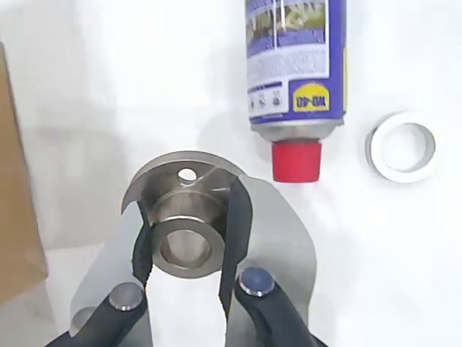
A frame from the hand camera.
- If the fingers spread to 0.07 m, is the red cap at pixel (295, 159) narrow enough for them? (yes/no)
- Yes.
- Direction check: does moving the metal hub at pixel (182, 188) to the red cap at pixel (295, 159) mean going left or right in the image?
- Right.
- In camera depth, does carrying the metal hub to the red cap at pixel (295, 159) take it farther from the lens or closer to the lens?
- Farther.
